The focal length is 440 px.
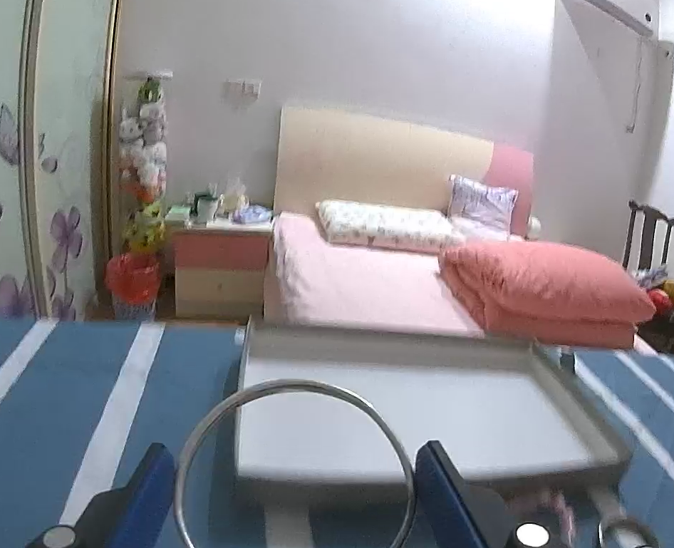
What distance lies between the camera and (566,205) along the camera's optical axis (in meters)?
2.624

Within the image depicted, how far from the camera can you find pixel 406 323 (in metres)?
1.289

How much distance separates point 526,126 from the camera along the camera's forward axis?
2.407 m

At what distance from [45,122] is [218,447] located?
154.6 cm

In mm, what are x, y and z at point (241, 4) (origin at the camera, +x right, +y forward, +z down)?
(-449, 1926, -1421)

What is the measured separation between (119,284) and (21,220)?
659mm

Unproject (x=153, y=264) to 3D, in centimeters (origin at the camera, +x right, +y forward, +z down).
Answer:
(-86.6, 195.9, -6.6)

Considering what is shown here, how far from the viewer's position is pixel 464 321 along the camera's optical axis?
1378mm

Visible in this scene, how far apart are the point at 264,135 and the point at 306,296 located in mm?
1164

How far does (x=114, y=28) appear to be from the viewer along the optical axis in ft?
5.847

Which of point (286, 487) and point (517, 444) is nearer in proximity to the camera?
point (286, 487)

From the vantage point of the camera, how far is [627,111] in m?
2.486

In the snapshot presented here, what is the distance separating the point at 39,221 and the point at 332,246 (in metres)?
1.175

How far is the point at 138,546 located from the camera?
0.073m

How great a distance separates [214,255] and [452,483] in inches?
78.27

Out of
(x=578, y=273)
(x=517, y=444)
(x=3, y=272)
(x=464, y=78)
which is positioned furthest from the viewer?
(x=464, y=78)

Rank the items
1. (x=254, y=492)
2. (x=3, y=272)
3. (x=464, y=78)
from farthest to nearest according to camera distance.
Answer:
(x=464, y=78) → (x=3, y=272) → (x=254, y=492)

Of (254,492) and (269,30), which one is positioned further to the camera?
(269,30)

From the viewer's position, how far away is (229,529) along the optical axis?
226 mm

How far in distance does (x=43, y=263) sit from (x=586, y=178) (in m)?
3.077

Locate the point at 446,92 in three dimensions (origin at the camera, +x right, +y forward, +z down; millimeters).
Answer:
(621, 2267, -1029)

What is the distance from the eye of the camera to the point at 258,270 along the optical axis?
2.036 m

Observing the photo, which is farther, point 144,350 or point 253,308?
point 253,308
